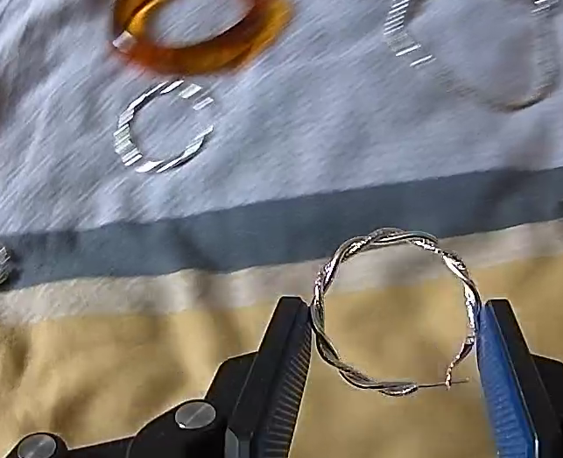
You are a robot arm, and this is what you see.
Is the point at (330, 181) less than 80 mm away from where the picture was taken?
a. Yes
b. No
b
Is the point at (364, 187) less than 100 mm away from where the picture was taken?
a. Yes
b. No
b
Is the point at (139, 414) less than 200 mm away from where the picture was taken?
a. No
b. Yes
b
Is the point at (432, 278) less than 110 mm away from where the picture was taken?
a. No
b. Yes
a
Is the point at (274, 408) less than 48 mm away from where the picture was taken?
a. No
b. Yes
a
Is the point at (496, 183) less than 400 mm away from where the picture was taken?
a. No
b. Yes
b
